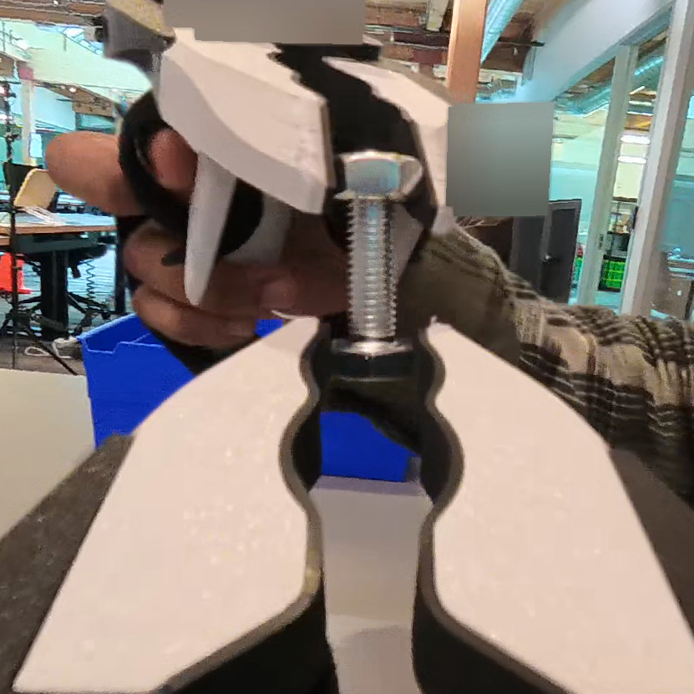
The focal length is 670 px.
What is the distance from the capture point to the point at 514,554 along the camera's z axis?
76 mm

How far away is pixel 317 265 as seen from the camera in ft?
0.731

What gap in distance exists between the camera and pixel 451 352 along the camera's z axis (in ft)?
0.377

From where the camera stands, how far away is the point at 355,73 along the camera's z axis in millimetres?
183

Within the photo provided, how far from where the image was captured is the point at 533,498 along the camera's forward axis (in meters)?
0.084

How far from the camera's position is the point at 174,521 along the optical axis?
0.081 meters

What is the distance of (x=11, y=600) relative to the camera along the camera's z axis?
7.2 centimetres

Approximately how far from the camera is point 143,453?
9.2cm

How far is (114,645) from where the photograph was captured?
0.067 m
